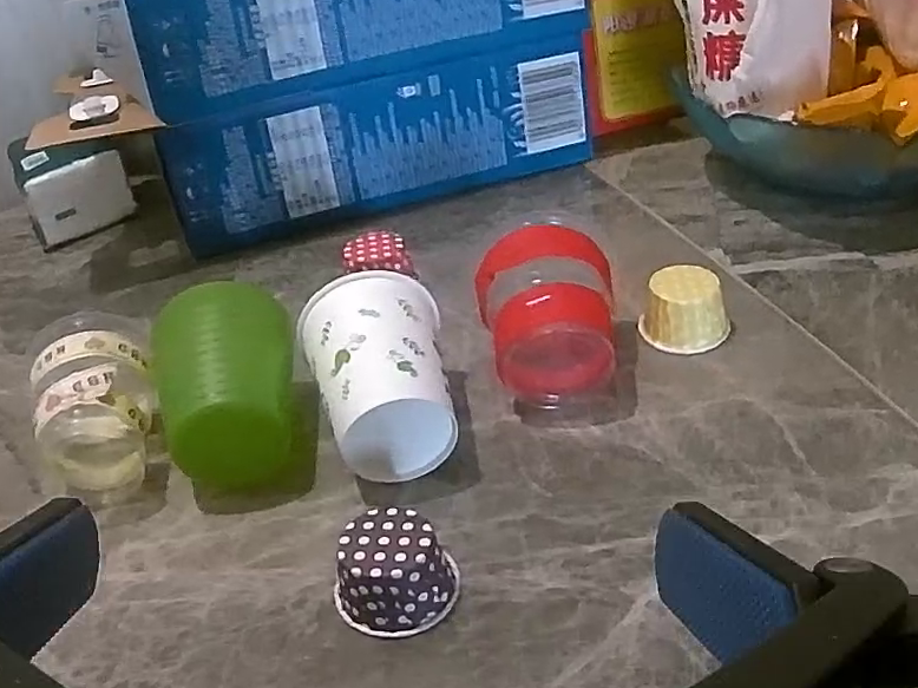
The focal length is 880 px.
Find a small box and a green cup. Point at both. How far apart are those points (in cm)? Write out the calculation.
Small box: at (307, 0), depth ~ 54.1 cm
Green cup: at (222, 340), depth ~ 40.4 cm
Difference in the image plane ~ 21.3 cm
Depth difference = 54.1 - 40.4 = 13.7 cm
Total distance = sqrt(difference in the image plane**2 + depth difference**2) = sqrt(21.3**2 + 13.7**2) = 25.3 cm
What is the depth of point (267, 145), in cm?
58.7
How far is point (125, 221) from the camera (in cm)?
70.4
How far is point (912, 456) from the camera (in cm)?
33.2
